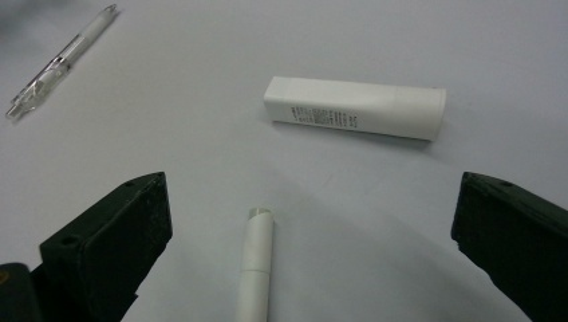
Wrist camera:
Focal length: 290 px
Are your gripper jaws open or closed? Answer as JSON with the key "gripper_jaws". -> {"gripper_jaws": "open"}
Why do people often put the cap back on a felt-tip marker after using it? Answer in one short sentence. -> Putting the cap back on keeps the ink from drying out.
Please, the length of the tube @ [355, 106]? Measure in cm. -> It comes to about 8.7 centimeters.
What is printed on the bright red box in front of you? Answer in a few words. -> The box is white, not red.
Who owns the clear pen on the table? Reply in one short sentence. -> I can't tell from the photo who owns the pen.
